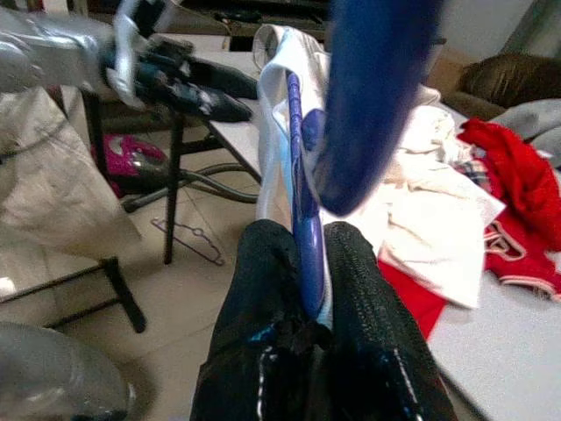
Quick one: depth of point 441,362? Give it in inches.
14.7 in
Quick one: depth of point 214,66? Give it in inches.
12.5 in
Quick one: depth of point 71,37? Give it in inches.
11.3 in
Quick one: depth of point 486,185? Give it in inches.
21.8 in
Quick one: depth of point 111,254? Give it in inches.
33.8 in
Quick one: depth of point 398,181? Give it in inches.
18.2 in
